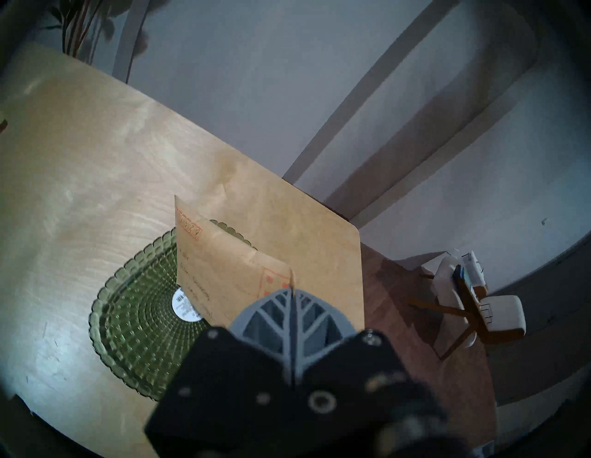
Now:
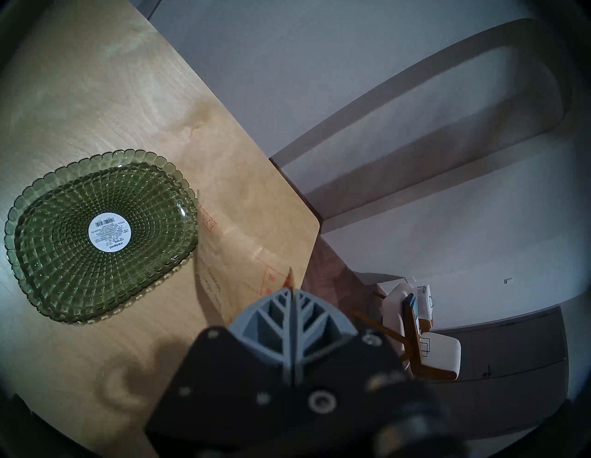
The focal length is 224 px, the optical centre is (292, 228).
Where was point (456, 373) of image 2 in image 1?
[523, 329]
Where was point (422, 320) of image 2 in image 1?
[477, 288]
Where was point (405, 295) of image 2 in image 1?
[453, 268]
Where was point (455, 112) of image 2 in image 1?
[443, 76]
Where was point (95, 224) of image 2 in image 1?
[176, 299]
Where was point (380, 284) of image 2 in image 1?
[424, 265]
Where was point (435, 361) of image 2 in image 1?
[500, 324]
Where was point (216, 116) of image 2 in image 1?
[239, 165]
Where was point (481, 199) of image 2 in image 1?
[496, 151]
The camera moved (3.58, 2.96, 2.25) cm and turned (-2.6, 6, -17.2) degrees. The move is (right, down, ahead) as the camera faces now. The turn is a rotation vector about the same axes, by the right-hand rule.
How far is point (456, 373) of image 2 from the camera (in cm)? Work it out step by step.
In image 1: (523, 329)
Lens distortion: too large to triangulate
Depth: about 138.7 cm
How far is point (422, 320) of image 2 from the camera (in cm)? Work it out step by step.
In image 1: (477, 288)
Lens distortion: too large to triangulate
Depth: about 193.7 cm
